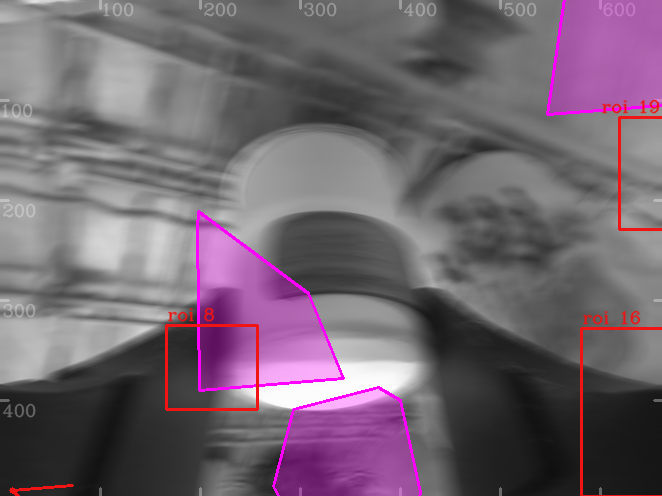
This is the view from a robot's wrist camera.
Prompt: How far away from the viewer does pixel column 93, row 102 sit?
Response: I'd say 16.3 cm.

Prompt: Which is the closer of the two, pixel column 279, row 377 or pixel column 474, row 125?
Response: Should be pixel column 279, row 377.

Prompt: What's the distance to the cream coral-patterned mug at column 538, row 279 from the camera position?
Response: Somewhere near 15.4 cm.

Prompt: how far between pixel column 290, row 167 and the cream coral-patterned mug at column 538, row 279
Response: Approximately 10.2 cm.

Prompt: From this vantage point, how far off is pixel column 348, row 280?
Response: Pixel column 348, row 280 sits about 11.0 cm away.

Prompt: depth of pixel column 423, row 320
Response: It's about 12.3 cm away.

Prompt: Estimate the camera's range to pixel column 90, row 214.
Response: 19.0 cm from the camera.

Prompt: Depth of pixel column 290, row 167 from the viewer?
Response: 13.9 cm.

